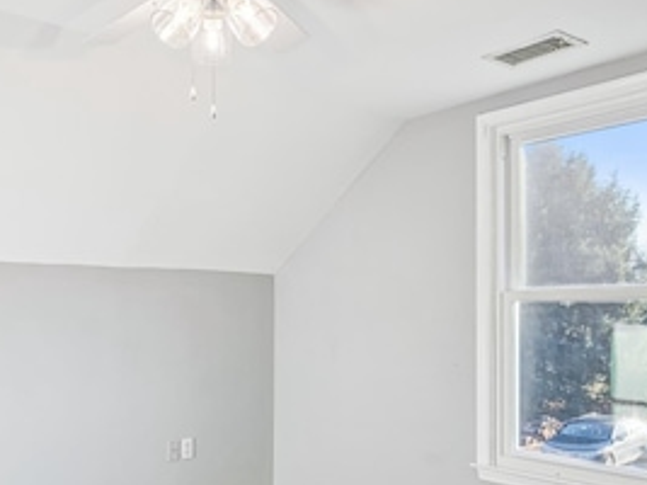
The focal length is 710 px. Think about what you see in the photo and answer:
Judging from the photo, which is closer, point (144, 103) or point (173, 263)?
point (144, 103)

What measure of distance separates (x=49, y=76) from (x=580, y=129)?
2241mm

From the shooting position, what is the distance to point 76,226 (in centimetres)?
338

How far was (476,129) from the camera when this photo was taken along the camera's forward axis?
11.9ft

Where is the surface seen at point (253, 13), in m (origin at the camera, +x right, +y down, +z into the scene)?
(-0.20, -0.60, 1.95)

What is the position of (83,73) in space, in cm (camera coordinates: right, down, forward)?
(-94, -65, 272)

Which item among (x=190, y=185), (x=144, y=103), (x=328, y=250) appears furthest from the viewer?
(x=328, y=250)

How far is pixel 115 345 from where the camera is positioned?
3.73 meters

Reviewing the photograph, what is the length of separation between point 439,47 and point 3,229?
2042mm

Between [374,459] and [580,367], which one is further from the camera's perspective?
[374,459]

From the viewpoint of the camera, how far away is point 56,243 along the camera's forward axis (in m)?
3.40

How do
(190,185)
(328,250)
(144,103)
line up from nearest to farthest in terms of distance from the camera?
1. (144,103)
2. (190,185)
3. (328,250)

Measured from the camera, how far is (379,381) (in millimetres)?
3928

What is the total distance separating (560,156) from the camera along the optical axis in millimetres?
3444

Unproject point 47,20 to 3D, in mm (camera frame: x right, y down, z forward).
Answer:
(-965, -766, 2423)

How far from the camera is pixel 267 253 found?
14.3ft

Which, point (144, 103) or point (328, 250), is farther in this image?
point (328, 250)

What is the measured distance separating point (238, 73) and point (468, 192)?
1.28 metres

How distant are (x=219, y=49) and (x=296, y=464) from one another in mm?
2998

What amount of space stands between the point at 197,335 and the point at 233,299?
1.15 ft

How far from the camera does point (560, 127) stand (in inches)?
134

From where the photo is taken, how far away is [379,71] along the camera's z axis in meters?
3.14

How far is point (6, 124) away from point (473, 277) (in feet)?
7.34
